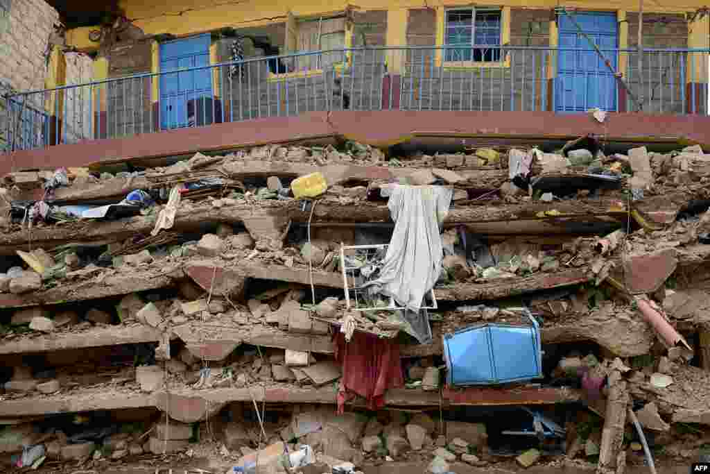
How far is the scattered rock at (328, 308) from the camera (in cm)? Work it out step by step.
Opposite edges: (315, 307), (338, 307)
Real size ≈ 29.5 cm
Apparent size = 338 − 315 = 23 px
Focal length ≈ 830 px
Distance = focal length × real size ÷ apparent size = 830 × 29.5 ÷ 23 = 1064.6 cm
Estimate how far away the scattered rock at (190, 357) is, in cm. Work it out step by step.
Opposite edges: (181, 349), (196, 364)
Real size ≈ 28.4 cm
Apparent size = √((196 − 181)² + (364 − 349)²) = 21 px
Distance = focal length × real size ÷ apparent size = 830 × 28.4 ÷ 21 = 1122.5 cm
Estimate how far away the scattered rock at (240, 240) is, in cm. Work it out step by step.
Opposite edges: (228, 240), (253, 240)
Real size ≈ 34.1 cm
Apparent size = 253 − 228 = 25 px
Distance = focal length × real size ÷ apparent size = 830 × 34.1 ÷ 25 = 1132.1 cm
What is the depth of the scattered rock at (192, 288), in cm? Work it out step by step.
Opposite edges: (178, 291), (204, 291)
Real size ≈ 35.9 cm
Apparent size = 204 − 178 = 26 px
Distance = focal length × real size ÷ apparent size = 830 × 35.9 ÷ 26 = 1146.0 cm
